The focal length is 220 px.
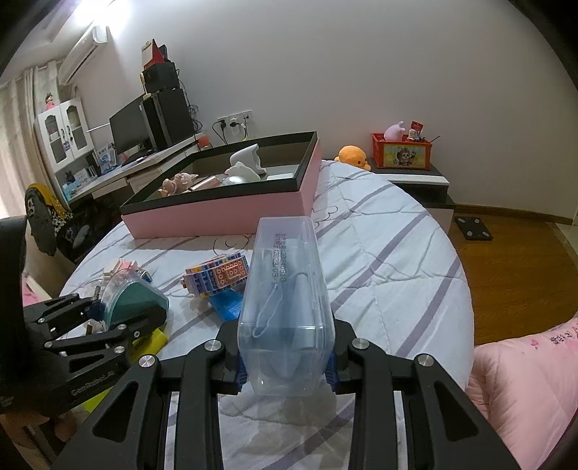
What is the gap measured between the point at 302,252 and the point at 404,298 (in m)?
0.091

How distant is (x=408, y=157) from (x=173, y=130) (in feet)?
4.471

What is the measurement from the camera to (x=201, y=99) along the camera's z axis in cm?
117.8

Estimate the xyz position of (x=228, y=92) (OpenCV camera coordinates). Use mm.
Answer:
(-356, -985, 1135)

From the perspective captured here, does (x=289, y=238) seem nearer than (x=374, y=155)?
Yes

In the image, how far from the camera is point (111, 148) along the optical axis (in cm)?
149.5

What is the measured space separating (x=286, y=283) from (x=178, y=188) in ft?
1.121

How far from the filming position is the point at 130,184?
1071 millimetres

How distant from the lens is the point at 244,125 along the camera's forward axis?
1257mm

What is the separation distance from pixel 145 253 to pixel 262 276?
0.239 m

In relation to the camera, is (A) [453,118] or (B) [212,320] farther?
(A) [453,118]

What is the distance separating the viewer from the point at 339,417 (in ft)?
0.294

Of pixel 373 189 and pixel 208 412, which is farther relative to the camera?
pixel 373 189

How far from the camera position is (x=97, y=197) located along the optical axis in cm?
119.4

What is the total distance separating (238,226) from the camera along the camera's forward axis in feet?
0.781

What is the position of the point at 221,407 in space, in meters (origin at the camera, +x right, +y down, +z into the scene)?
(-0.037, 0.095, 0.104)

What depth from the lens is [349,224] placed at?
21.8 centimetres

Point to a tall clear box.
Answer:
[285, 289]
